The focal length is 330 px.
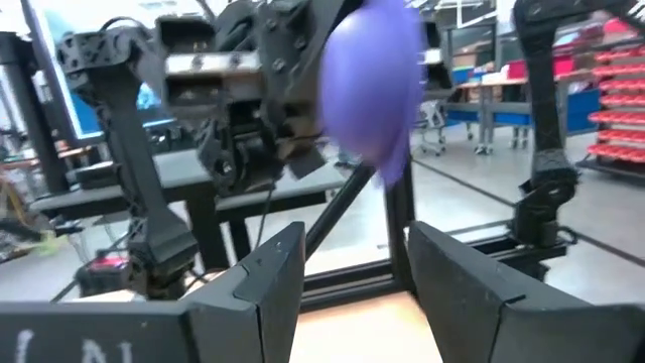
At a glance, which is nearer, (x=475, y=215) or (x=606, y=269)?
(x=606, y=269)

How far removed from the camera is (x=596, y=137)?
326.5 cm

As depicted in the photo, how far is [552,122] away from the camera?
1.574 ft

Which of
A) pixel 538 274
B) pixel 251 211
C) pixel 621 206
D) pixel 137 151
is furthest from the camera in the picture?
pixel 621 206

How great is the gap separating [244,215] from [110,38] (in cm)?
56.3

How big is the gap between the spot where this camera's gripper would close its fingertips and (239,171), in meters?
0.207

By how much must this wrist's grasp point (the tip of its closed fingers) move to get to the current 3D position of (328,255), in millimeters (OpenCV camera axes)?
(-5, 115, 513)

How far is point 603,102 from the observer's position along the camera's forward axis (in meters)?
2.935

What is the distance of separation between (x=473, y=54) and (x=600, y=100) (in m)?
1.804

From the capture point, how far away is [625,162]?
288.2 cm

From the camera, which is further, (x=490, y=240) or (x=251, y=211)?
(x=251, y=211)

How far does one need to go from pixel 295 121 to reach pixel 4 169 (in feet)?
16.854

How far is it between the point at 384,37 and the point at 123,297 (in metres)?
0.646

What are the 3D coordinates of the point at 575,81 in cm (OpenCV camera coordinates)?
(245.0, -101.5, 315.2)

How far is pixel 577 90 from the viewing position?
3.167 m

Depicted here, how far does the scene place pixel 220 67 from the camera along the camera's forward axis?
174 millimetres

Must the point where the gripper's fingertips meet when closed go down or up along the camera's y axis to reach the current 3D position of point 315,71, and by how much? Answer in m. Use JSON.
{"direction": "up", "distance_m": 0.075}

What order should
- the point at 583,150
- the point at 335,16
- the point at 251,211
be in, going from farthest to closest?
1. the point at 583,150
2. the point at 251,211
3. the point at 335,16

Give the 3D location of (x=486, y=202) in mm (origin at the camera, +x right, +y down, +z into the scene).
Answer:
(1461, 155, 2948)

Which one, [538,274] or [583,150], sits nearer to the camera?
[538,274]

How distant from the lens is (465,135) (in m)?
5.297

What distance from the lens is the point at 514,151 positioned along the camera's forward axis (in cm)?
457.2

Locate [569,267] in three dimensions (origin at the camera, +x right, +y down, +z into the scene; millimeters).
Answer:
(1371, 463, 1808)

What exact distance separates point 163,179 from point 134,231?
39.6 cm

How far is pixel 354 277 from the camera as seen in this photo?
0.527m

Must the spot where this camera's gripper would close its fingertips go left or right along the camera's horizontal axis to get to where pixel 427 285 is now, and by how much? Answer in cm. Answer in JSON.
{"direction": "right", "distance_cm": 1.8}

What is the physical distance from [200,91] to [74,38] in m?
0.286
